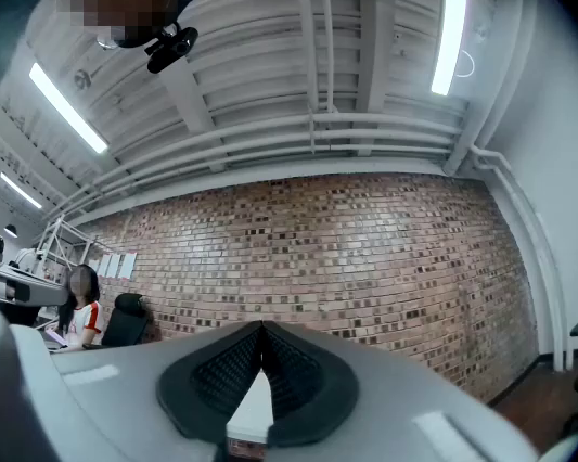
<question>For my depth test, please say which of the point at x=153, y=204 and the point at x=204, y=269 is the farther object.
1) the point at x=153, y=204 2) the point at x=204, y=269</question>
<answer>1) the point at x=153, y=204</answer>
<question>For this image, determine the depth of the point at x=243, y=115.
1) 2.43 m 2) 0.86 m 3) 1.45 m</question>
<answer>3) 1.45 m</answer>
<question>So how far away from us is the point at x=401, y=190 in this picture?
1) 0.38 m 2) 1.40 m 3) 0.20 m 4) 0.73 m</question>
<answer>2) 1.40 m</answer>
